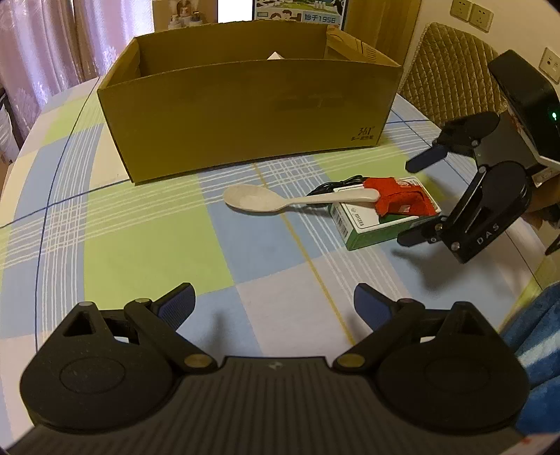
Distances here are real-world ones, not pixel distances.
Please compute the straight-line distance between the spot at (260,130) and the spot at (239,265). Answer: about 14.3 cm
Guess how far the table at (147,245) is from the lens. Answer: about 22.6 cm
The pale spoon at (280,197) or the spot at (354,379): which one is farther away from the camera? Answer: the pale spoon at (280,197)
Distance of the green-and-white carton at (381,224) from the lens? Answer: about 22.7 cm
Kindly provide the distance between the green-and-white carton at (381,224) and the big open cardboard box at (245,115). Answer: about 16.8 cm
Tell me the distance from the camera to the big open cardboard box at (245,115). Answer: about 24.1 cm
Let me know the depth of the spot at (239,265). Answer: about 22.4 cm
